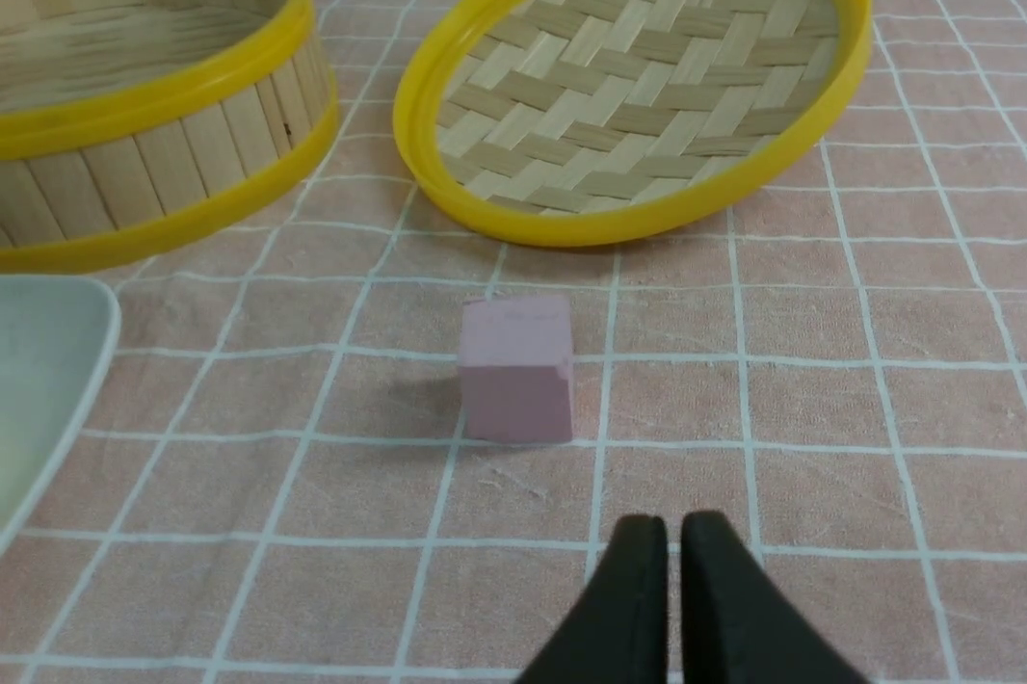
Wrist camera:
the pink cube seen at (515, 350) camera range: 26.8 cm
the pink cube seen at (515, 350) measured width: 3.4 cm
